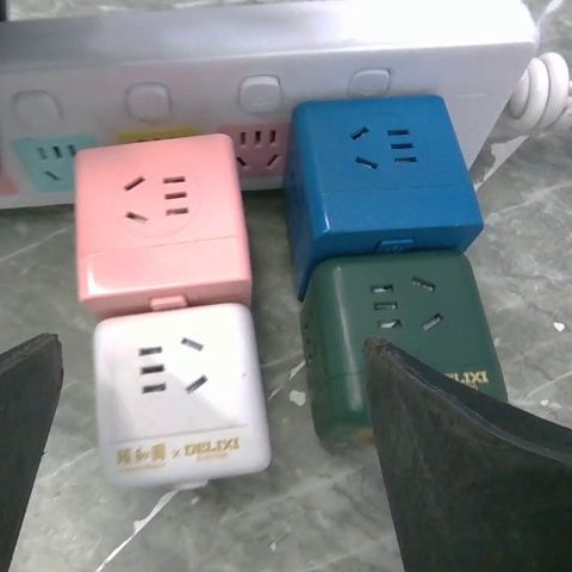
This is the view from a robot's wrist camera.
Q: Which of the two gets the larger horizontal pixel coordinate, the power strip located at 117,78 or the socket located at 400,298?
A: the socket
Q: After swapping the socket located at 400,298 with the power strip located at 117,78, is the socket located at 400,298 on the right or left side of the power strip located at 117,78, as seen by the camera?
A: left
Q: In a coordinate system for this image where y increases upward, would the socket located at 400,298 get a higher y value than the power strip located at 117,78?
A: no
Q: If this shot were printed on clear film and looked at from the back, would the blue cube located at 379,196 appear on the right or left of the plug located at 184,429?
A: left
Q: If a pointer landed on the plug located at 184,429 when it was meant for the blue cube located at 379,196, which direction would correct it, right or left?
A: right
